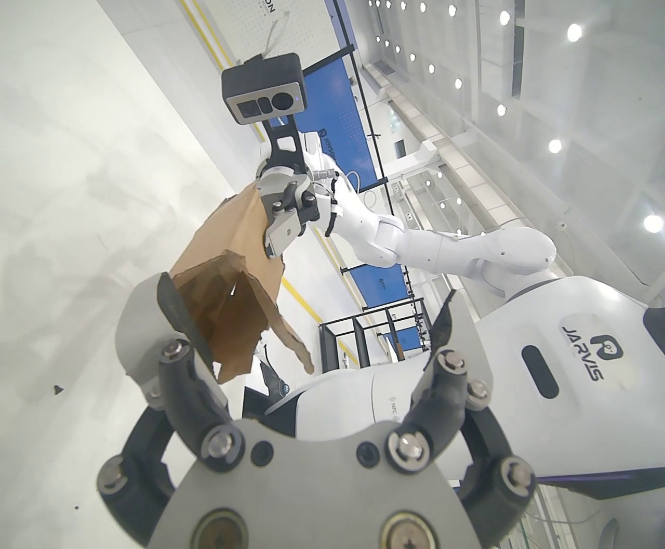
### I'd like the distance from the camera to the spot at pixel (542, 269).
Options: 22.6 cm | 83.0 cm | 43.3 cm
43.3 cm

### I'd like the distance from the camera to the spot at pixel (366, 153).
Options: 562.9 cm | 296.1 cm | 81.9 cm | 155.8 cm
296.1 cm

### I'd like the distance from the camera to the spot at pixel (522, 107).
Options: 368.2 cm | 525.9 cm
368.2 cm

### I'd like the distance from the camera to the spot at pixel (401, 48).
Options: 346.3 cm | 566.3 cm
566.3 cm

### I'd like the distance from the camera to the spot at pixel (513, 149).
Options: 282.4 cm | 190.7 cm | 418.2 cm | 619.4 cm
418.2 cm

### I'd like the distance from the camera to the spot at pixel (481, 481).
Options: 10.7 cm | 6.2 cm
6.2 cm

